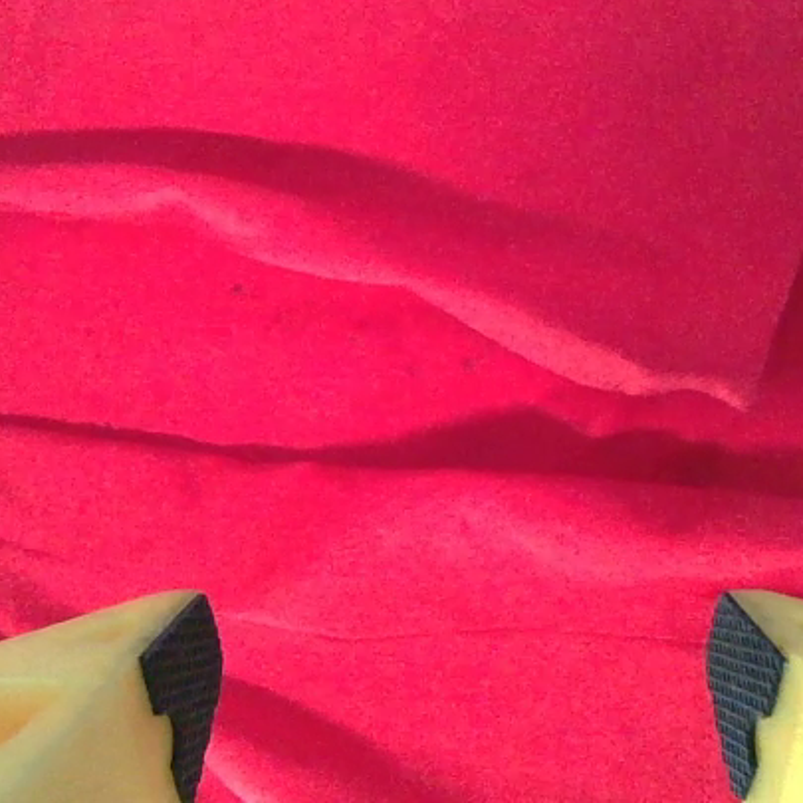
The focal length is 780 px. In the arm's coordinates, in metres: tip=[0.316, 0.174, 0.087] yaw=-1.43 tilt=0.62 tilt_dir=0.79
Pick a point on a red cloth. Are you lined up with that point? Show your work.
Red cloth: at (383, 262)
Where the gripper would land, going straight down: (589, 528)
Error right in the image ≈ -0.044 m
Error up in the image ≈ 0.054 m
Image right, in the arm's axes = (cos(yaw), sin(yaw)) = (cos(-1.43), sin(-1.43)) = (0.140, -0.990)
Image up, in the arm's axes = (-sin(yaw), cos(yaw)) = (0.990, 0.140)
Move = error right · image right + error up · image up = -0.044 · (0.140, -0.990) + 0.054 · (0.990, 0.140) = (0.047, 0.051) m
Goal = tip + move = (0.316, 0.174) + (0.047, 0.051) = (0.363, 0.225) m
Length of the move = √(0.047² + 0.051²) = 0.069 m
Lined up (within 0.02 m)? 0.069 ≥ 0.02, so no
